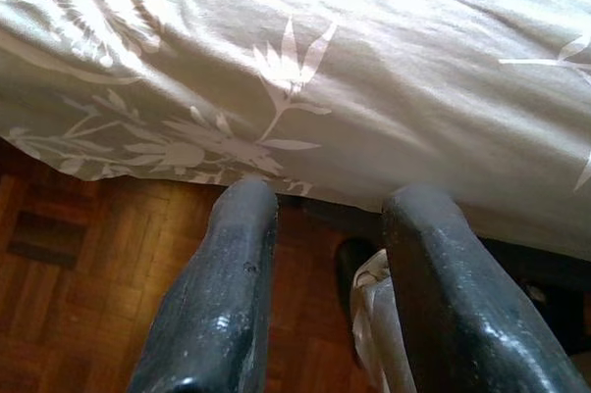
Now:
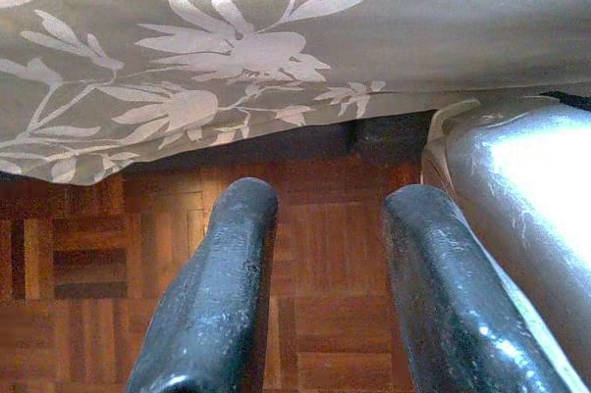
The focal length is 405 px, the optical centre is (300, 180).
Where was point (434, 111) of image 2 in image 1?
[353, 207]
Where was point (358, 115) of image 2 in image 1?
[302, 193]
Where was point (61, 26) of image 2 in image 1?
[119, 101]
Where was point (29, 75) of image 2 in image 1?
[81, 108]
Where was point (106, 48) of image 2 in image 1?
[141, 117]
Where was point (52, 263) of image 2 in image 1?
[15, 220]
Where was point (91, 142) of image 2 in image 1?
[102, 155]
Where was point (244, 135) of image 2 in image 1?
[216, 182]
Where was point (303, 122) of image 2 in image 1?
hidden
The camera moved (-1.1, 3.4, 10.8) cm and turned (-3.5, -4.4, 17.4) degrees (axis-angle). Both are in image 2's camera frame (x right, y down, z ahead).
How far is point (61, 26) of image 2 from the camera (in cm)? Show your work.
Same point in image 1: (119, 101)
Lens distortion: small
Corrected for the turn = (119, 101) rotated by (3.5, 4.4, -17.4) degrees = (135, 131)
Shift in y = 131 - 26 = 105 px
Pixels from centre = 131 - 180 = -49 px
Depth = (focal length * move down - pixels from centre * move ahead) / shift = (405 * 3.4 - (-49) * 10.8) / 105 = (1377 - (-529.2)) / 105 = 1906.2 / 105 = 18.2 cm
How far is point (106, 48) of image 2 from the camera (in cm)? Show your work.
Same point in image 1: (141, 117)
Lens distortion: small
Corrected for the turn = (141, 117) rotated by (3.5, 4.4, -17.4) degrees = (160, 139)
Shift in y = 139 - 48 = 91 px
Pixels from centre = 139 - 180 = -41 px
Depth = (focal length * move down - pixels from centre * move ahead) / shift = (405 * 3.4 - (-41) * 10.8) / 91 = (1377 - (-442.8)) / 91 = 1819.8 / 91 = 20.0 cm
